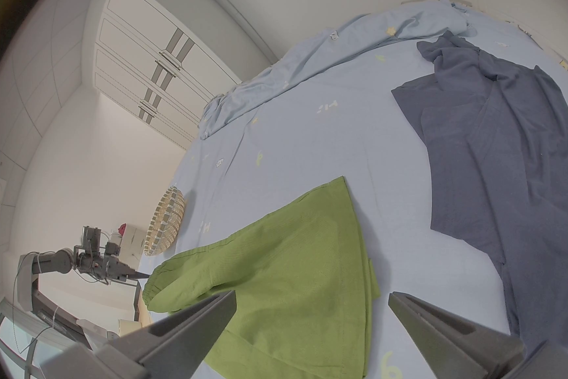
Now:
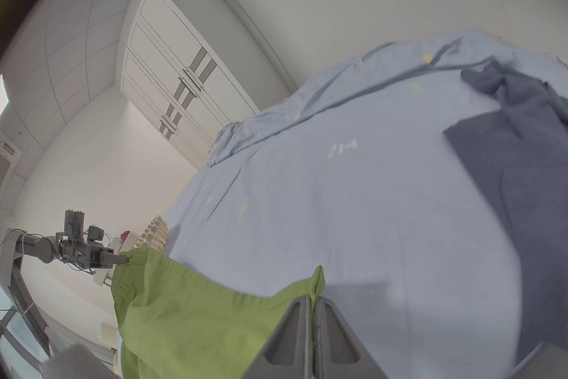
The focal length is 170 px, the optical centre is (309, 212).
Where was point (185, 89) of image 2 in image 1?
[163, 70]
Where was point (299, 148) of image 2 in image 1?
[293, 109]
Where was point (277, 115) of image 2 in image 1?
[266, 84]
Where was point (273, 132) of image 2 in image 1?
[264, 100]
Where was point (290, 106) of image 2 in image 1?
[277, 76]
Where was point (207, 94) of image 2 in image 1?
[186, 72]
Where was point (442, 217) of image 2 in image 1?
[385, 136]
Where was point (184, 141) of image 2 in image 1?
[167, 122]
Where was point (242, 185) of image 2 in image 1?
[250, 143]
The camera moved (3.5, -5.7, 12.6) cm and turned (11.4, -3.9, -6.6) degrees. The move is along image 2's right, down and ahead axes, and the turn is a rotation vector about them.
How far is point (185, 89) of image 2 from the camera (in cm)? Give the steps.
Same point in image 1: (163, 70)
Lens distortion: too large to triangulate
Estimated depth ≈ 102.0 cm
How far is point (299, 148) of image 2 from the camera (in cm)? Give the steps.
Same point in image 1: (293, 109)
Lens distortion: too large to triangulate
Estimated depth ≈ 33.8 cm
